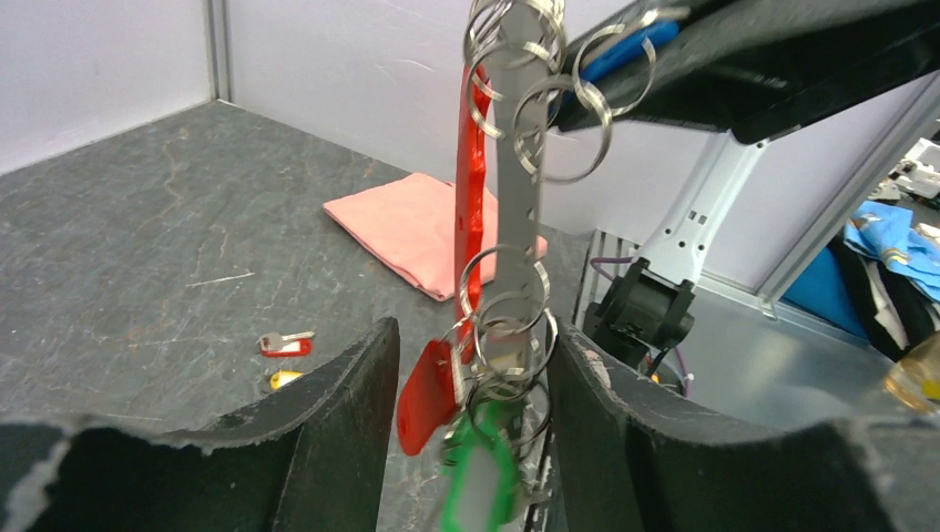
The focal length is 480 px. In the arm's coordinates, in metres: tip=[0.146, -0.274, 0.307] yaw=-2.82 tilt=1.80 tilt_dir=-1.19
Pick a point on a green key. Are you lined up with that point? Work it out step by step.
Green key: pixel (484, 471)
Spot straight below the gripper: (471, 327)
Error right in the picture ≈ 0.006 m
Error up in the picture ≈ -0.041 m
Picture right, in the arm's axes = (cos(yaw), sin(yaw)) = (cos(-2.82), sin(-2.82)) = (-0.949, -0.316)
Picture up, in the arm's axes = (-sin(yaw), cos(yaw)) = (0.316, -0.949)
Move = error right · picture right + error up · picture up = 0.006 · (-0.949, -0.316) + (-0.041) · (0.316, -0.949) = (-0.019, 0.037) m
Target = tip + move = (0.146, -0.274) + (-0.019, 0.037) = (0.127, -0.237) m
Length of the move = √((-0.019)² + 0.037²) = 0.042 m
Lined up (within 0.02 m)? 0.042 ≥ 0.02, so no
